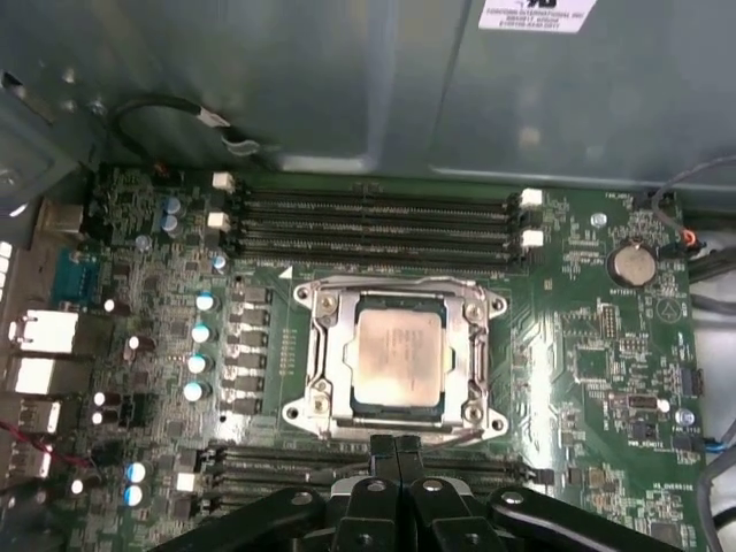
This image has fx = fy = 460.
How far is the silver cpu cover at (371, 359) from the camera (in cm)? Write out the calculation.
Real span ≈ 8.2 cm
Endpoints: (308, 359), (487, 361)
Span in the image = √((487 - 308)² + (361 - 359)²) = 179 px
Distance from the camera = focal length × real span / span in the image = 460 × 8.2 / 179 = 21.1 cm
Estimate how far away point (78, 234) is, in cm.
20.6
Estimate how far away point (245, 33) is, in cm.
14.7
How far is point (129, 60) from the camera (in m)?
0.161
